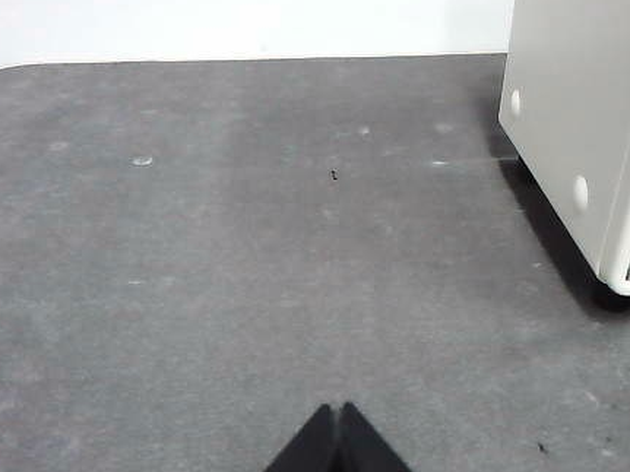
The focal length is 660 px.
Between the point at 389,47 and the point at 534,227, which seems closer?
the point at 534,227

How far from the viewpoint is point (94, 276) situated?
1.230ft

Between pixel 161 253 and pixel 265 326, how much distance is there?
0.316 feet

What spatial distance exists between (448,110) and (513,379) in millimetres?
335

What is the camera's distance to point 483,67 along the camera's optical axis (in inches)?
26.67

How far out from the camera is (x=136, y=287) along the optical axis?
365 millimetres

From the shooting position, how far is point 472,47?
0.72 meters

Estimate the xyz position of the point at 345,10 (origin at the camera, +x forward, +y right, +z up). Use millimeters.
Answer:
(694, 32, 232)

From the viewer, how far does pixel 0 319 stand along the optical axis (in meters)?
0.34

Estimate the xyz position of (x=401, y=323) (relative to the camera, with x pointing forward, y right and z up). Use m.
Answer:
(0.331, 0.043, -0.044)

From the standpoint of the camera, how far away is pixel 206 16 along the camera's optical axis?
27.11 inches

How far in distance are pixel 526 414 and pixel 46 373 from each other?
8.51 inches

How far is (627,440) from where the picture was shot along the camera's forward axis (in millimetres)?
263

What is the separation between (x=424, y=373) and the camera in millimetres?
300

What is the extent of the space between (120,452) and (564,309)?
223 mm

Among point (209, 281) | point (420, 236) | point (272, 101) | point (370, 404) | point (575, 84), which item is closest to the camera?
point (370, 404)

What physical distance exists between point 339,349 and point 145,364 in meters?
0.09

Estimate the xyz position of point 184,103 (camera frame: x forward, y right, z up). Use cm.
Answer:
(61.0, -11.7, 12.0)

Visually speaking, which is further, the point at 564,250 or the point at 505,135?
the point at 505,135

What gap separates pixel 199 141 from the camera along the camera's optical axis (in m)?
0.54

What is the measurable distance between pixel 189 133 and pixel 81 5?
0.761 ft

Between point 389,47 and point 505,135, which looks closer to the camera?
point 505,135

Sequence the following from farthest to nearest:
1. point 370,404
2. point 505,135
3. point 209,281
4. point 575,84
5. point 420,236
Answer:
point 505,135, point 420,236, point 209,281, point 575,84, point 370,404
